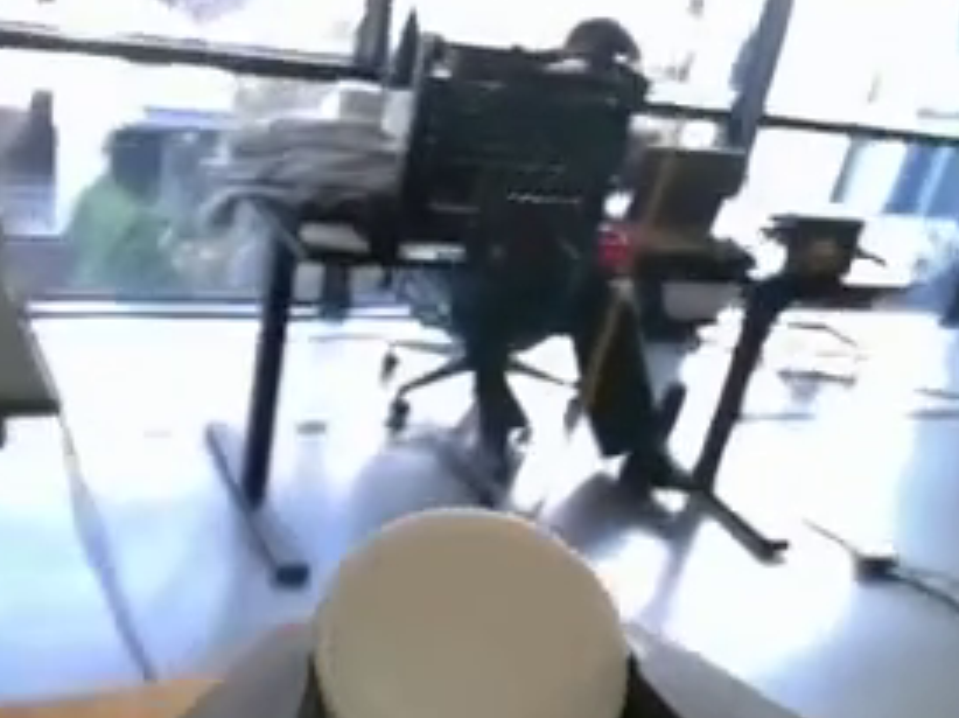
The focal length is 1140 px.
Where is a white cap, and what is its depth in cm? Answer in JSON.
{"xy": [467, 621], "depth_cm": 9.4}
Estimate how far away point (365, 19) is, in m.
3.741
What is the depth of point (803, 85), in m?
4.573
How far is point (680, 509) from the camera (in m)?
3.283
